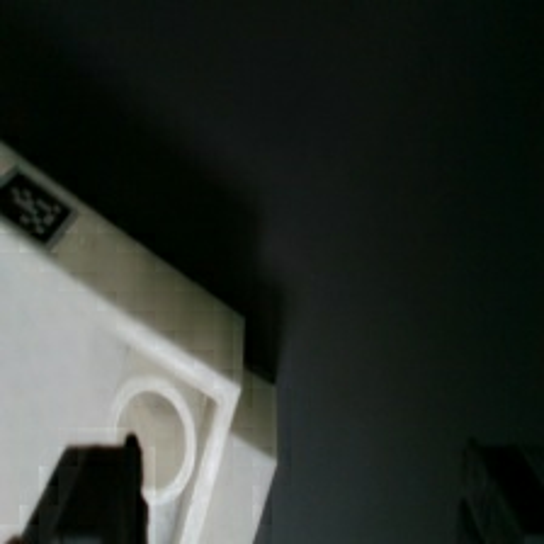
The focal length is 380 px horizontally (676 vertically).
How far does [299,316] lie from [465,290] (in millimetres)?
72

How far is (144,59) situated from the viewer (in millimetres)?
141

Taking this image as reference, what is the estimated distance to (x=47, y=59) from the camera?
140 mm

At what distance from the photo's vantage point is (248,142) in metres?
0.149

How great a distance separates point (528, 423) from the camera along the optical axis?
185 millimetres

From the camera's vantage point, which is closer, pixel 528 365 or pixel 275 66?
pixel 275 66

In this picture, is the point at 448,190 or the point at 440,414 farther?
the point at 440,414

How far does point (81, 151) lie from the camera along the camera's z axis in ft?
0.484

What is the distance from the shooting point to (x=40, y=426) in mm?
172

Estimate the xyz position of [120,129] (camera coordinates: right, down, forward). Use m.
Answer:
(-0.059, -0.030, 0.146)

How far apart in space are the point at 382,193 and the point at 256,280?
5.6cm

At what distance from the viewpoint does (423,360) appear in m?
0.175

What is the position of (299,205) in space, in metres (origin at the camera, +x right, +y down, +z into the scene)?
(0.010, -0.014, 0.156)

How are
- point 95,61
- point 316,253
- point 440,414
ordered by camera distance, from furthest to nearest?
point 440,414
point 316,253
point 95,61

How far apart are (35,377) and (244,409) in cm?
9.2

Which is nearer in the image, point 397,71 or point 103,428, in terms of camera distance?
point 397,71

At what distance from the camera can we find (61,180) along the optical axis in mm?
150

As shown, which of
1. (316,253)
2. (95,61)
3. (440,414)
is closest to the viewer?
(95,61)

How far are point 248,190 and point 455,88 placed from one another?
0.272ft

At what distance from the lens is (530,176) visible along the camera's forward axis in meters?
0.157

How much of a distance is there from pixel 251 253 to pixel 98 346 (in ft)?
0.228

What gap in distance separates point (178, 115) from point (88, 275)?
4.6cm

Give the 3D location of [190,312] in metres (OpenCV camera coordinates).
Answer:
(-0.033, 0.010, 0.149)
